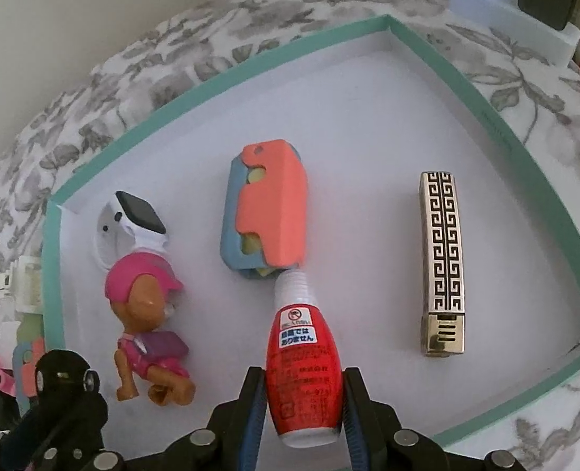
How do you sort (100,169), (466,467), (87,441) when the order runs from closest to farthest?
(466,467), (87,441), (100,169)

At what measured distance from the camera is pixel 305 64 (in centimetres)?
20.6

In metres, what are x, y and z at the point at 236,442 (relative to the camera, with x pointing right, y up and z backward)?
(-0.014, -0.051, -0.069)

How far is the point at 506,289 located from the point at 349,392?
0.308ft

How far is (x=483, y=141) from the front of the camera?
0.507 ft

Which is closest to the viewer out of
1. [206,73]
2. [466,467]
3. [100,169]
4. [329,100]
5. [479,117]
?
[466,467]

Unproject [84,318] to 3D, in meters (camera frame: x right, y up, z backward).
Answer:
(-0.149, -0.053, -0.196)

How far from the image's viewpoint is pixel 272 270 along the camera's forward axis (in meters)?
0.15

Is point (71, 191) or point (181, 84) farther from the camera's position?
point (181, 84)

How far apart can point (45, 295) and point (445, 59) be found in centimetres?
29.8

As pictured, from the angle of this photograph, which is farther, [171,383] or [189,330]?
[189,330]

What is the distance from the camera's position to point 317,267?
0.520 feet

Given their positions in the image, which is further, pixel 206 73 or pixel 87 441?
pixel 206 73

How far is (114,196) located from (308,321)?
141 millimetres

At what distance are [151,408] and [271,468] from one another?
3.11 inches

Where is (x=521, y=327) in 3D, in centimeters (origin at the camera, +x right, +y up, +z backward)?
(10.8, -3.8, -11.9)

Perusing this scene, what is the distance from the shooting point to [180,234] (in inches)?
7.50

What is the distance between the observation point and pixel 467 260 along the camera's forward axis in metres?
0.14

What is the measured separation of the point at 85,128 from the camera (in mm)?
270

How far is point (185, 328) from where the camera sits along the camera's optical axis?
0.17 meters

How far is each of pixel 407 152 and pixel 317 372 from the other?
0.13 meters

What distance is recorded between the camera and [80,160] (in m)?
0.28

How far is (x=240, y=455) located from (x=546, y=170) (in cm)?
20.5
